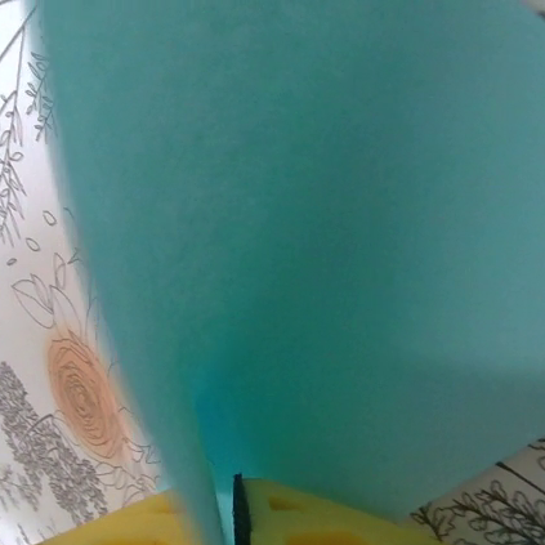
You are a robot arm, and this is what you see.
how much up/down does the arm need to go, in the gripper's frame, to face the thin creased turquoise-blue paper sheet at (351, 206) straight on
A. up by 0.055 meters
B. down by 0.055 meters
A. up by 0.055 meters
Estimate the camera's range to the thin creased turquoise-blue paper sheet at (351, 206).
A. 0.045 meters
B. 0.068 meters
B. 0.068 meters
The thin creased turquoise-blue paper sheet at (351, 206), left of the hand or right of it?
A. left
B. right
B. right
